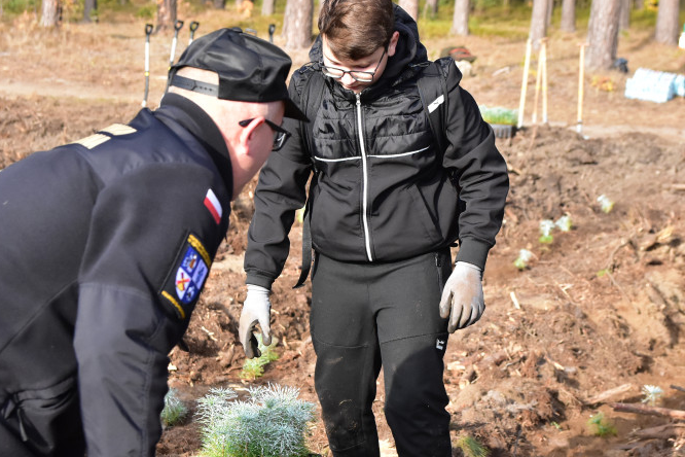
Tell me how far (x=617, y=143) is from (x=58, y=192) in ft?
38.3

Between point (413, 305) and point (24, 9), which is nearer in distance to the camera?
point (413, 305)

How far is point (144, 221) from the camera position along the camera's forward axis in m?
1.78

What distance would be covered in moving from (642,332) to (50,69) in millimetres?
15209

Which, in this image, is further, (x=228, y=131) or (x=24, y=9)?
(x=24, y=9)

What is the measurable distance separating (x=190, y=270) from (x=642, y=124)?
14.8 metres

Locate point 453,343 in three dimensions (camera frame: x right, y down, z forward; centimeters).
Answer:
(79, 82, 665)

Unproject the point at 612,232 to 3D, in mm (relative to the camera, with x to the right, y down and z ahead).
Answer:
(2842, 40, 9845)

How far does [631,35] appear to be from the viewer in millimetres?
28481

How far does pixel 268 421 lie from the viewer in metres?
3.52

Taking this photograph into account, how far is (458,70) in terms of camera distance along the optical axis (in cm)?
357

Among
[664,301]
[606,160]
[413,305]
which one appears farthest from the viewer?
[606,160]

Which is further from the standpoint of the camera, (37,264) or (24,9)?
(24,9)

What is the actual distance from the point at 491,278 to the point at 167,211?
6.92 meters

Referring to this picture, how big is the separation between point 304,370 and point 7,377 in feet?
14.4

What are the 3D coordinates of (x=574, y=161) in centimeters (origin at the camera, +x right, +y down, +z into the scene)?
(293, -85, 1184)

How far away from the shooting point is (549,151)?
1191 cm

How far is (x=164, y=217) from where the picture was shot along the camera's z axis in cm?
179

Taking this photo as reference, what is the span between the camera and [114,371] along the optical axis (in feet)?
5.55

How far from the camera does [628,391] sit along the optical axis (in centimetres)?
615

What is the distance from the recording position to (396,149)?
337cm

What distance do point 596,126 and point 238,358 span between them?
1063cm

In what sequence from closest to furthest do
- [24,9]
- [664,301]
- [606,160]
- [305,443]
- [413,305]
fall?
[413,305] < [305,443] < [664,301] < [606,160] < [24,9]
